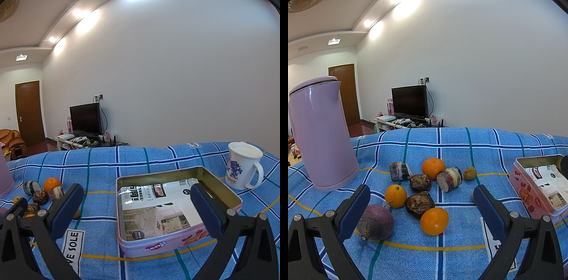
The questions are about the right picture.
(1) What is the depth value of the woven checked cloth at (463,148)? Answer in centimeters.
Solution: 31.0 centimeters
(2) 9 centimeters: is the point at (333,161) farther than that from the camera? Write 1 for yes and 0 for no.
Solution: 1
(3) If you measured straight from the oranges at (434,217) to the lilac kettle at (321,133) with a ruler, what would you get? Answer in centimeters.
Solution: 23.6 centimeters
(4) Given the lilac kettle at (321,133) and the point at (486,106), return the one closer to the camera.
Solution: The lilac kettle at (321,133)
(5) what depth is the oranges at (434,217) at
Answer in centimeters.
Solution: 14.3 centimeters
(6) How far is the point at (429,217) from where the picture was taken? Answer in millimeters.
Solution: 143 millimeters
